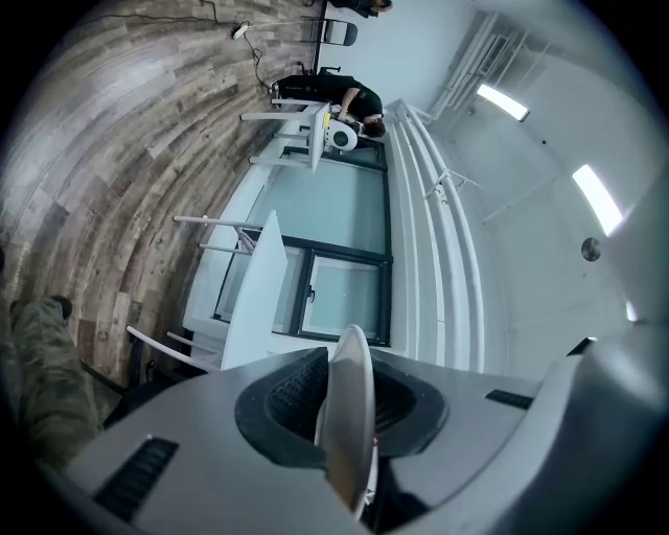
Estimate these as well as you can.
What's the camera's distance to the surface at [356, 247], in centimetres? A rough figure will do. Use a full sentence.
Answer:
Measured from the camera, the surface at [356, 247] is 176 centimetres away.
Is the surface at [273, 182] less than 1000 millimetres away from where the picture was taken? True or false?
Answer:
False.
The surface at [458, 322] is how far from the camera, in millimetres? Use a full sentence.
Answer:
Along the camera's viewing axis, the surface at [458, 322] is 910 millimetres out.
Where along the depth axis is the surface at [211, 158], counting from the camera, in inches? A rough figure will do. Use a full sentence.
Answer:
The depth of the surface at [211, 158] is 35 inches.
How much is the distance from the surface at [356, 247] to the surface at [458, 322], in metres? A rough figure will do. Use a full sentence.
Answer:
As the crow flies, the surface at [356, 247] to the surface at [458, 322] is 1.22 metres.
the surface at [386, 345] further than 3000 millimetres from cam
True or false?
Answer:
False.
